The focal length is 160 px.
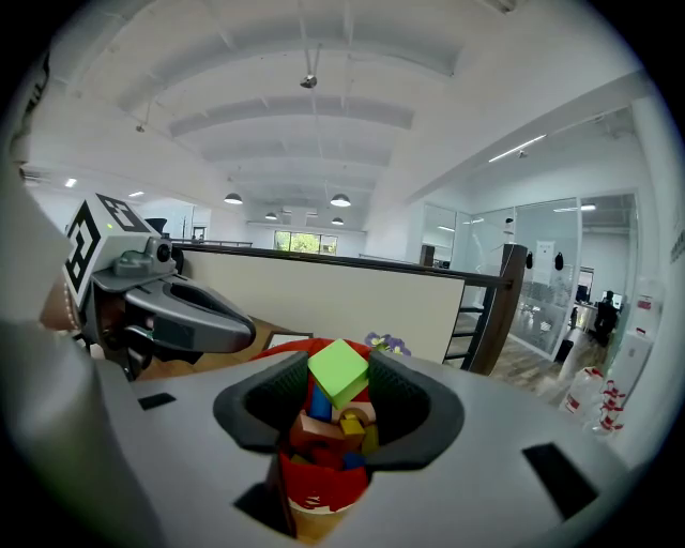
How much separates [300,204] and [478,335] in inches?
245.13

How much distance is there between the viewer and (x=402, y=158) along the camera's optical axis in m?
2.904

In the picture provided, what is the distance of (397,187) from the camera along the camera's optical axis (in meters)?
3.248

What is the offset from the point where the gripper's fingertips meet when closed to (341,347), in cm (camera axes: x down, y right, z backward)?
(0.3, 0.8, -0.6)

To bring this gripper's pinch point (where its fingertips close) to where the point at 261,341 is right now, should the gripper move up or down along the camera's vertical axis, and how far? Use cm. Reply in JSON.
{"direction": "down", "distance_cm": 18.6}

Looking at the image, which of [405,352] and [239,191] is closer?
[405,352]

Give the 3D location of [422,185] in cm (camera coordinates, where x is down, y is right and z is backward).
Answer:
(-135.5, 130.2, -225.0)

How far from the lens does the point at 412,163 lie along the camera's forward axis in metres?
2.506

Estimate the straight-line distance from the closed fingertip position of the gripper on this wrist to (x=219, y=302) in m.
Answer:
0.111

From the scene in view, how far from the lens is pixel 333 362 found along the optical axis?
0.105 metres

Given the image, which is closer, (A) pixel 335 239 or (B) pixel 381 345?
(B) pixel 381 345

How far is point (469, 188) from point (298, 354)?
4.577 m

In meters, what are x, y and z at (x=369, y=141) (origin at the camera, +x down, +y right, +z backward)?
(-2.961, 0.673, -3.116)

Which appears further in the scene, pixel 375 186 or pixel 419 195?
pixel 375 186

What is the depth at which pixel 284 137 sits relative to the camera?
10.047ft

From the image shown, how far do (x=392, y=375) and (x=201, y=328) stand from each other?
128mm

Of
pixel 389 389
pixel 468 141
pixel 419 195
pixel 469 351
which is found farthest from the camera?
pixel 419 195

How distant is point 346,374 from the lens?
9.9 centimetres

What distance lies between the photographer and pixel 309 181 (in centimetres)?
495.1

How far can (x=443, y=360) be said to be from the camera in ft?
2.623

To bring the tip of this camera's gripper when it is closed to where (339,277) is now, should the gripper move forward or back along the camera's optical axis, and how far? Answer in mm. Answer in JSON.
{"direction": "forward", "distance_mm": 611}

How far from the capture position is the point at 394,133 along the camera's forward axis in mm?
2728

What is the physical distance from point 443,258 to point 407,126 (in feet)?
9.706

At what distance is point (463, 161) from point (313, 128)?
3.102m

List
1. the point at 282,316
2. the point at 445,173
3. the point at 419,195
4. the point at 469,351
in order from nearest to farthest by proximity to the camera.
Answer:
the point at 282,316 → the point at 469,351 → the point at 445,173 → the point at 419,195

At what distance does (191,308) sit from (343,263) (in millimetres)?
645

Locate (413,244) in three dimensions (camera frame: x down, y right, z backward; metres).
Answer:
(-0.558, 1.566, -3.271)
